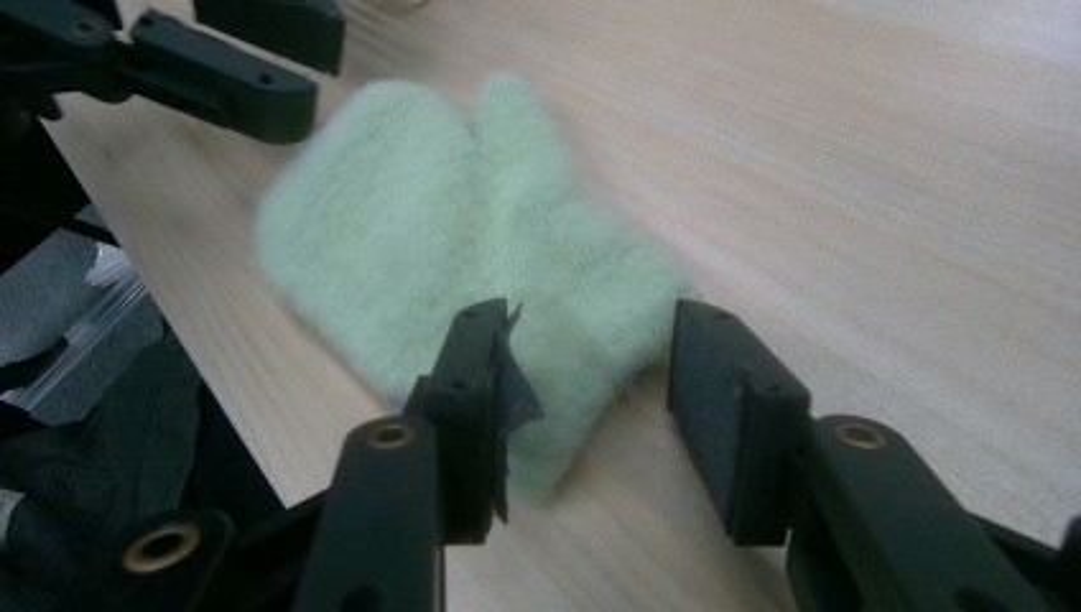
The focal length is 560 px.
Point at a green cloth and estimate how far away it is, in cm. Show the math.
Location: (429, 215)
Endpoints: (367, 379), (572, 174)
Size in pixels = sqrt((572 - 367)^2 + (379 - 174)^2) = 290 px
Real size ≈ 6.3 cm
Depth = focal length * real size / size in pixels = 560 * 6.3 / 290 = 12.2 cm
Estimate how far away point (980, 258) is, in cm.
11.0
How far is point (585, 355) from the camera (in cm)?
9.6
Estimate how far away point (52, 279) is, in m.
1.323
